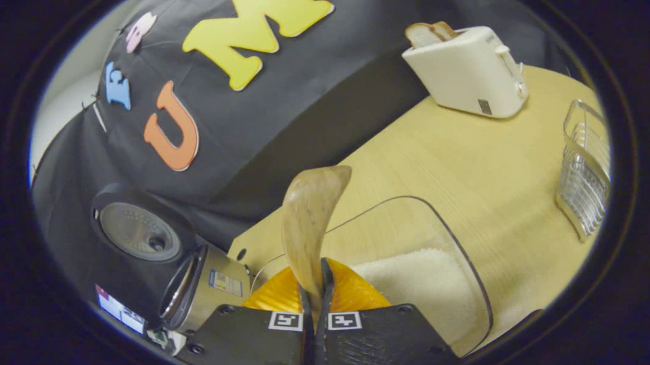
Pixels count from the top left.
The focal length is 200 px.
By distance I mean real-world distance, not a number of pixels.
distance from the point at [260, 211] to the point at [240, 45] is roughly 0.642m
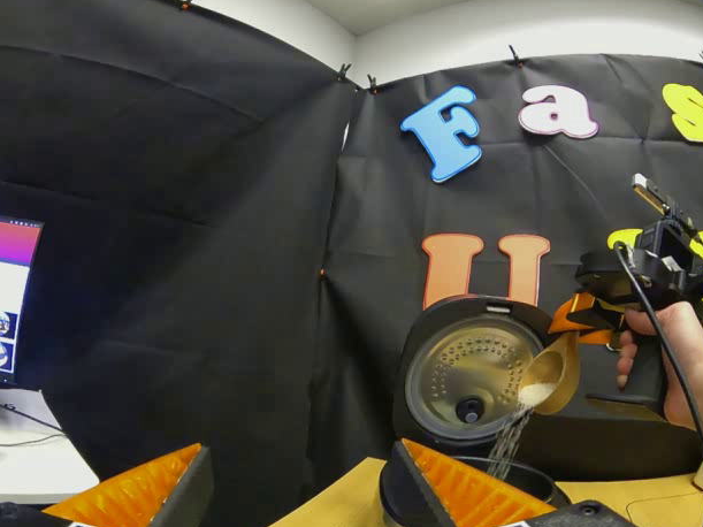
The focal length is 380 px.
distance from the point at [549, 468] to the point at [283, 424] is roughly 0.674m
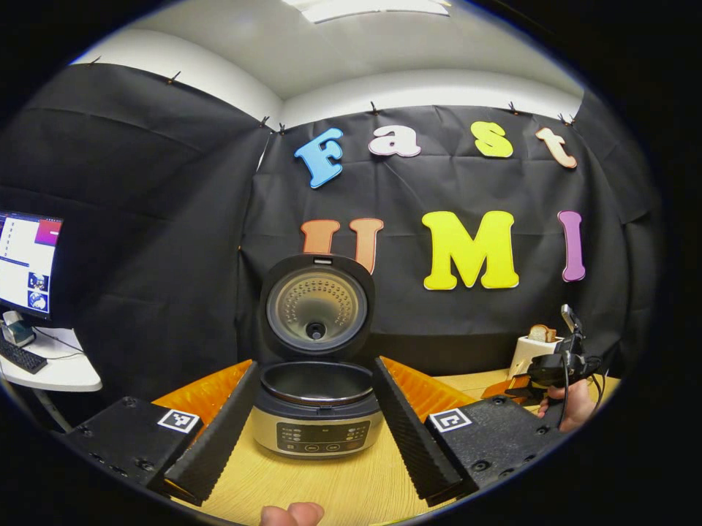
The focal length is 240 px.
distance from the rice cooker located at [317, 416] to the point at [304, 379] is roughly 0.193m
